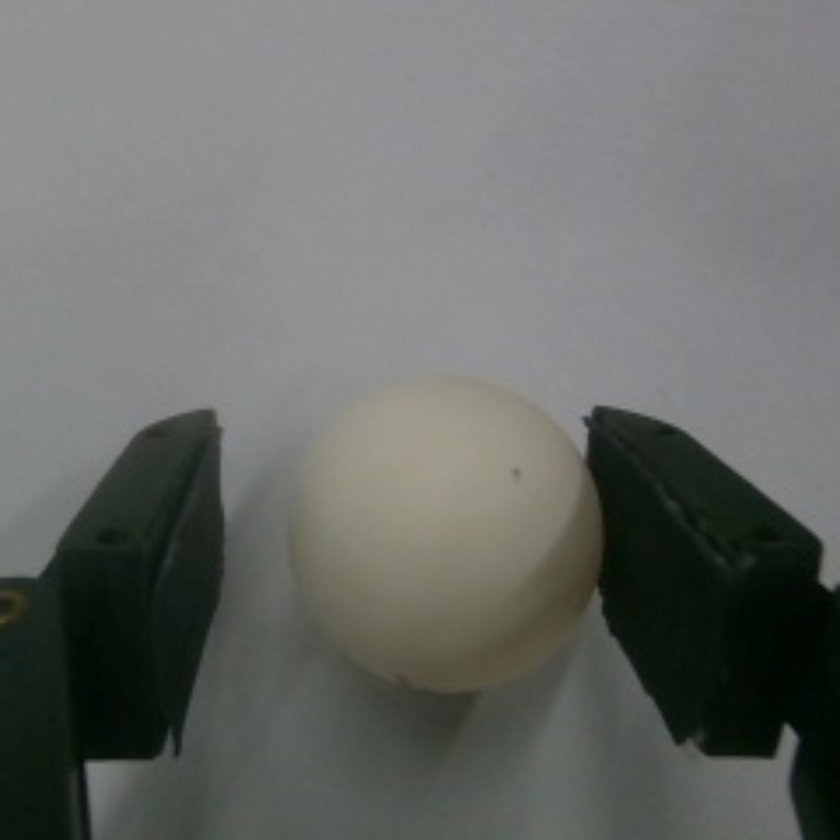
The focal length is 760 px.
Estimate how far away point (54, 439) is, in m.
0.125
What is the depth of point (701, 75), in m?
0.214
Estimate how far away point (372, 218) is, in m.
0.164
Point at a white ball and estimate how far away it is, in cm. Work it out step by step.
Location: (446, 533)
Endpoints: (292, 535), (600, 535)
Span in pixels = 600 - 292 = 308 px
Actual span: about 3.2 cm
Depth = focal length * actual span / span in pixels = 760 * 3.2 / 308 = 7.9 cm
